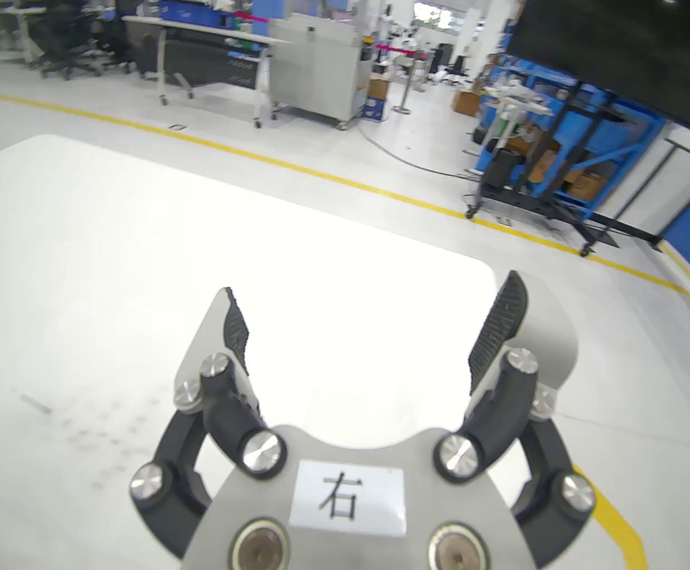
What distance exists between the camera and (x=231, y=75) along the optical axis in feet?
8.090

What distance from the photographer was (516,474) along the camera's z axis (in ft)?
0.836

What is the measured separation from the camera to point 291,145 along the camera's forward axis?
8.217 feet

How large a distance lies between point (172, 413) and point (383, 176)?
8.005 feet

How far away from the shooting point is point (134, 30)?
2606 millimetres

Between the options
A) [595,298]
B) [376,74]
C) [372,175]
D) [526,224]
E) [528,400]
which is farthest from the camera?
[376,74]

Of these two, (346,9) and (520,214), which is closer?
(520,214)

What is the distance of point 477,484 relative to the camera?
0.053 metres

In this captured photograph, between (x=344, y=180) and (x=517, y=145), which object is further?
(x=517, y=145)

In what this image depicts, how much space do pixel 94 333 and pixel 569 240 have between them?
2.591 metres

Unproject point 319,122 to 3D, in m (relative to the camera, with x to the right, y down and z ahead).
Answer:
(-0.296, -2.000, 3.123)

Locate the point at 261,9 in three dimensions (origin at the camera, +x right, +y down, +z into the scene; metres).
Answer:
(-0.815, -2.657, 2.287)

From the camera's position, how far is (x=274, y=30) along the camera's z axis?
94.68 inches

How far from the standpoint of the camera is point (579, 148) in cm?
167.5

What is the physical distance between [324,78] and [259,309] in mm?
3234

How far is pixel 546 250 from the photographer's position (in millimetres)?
1739

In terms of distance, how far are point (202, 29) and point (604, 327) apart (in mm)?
3726

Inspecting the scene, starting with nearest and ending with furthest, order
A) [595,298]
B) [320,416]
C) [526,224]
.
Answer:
[320,416]
[595,298]
[526,224]

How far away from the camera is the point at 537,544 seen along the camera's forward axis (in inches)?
2.05

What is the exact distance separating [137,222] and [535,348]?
1.703ft

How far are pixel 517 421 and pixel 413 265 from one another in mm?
384

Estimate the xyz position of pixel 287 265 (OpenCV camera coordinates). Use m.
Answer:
(-0.082, -0.030, 0.394)

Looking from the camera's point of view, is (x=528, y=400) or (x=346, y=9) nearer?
(x=528, y=400)
